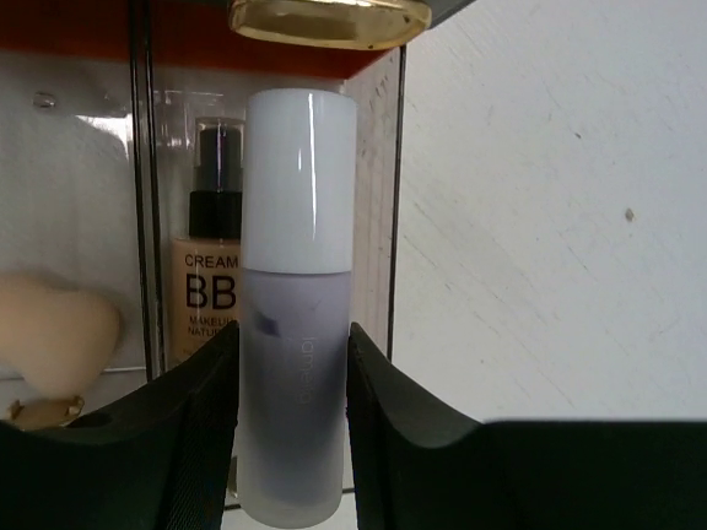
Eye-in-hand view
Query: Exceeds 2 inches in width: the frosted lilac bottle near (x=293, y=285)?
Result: No
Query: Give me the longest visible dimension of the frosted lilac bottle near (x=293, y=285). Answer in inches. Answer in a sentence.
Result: Measured along its longest side, the frosted lilac bottle near (x=293, y=285) is about 4.6 inches.
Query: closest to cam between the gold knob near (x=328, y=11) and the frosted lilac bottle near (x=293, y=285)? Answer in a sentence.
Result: Between the gold knob near (x=328, y=11) and the frosted lilac bottle near (x=293, y=285), the one closer to the camera is the gold knob.
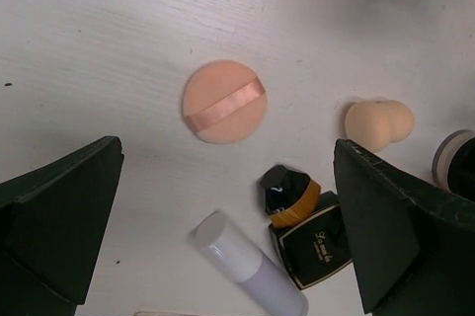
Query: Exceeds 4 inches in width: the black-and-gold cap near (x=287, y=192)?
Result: No
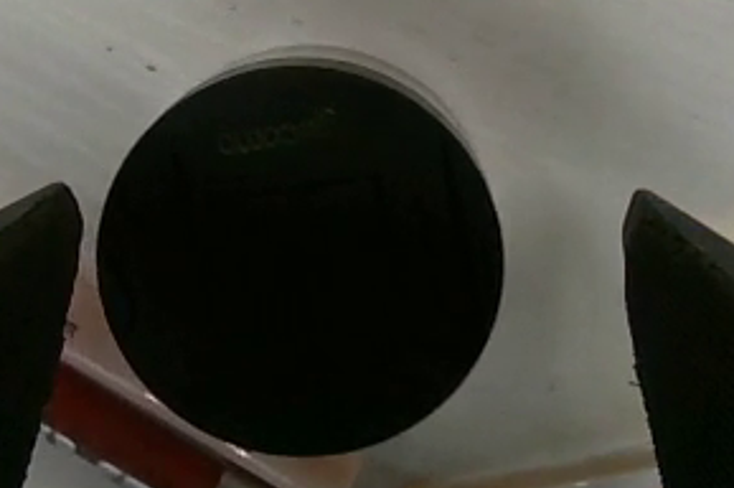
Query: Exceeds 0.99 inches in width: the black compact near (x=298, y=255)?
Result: Yes
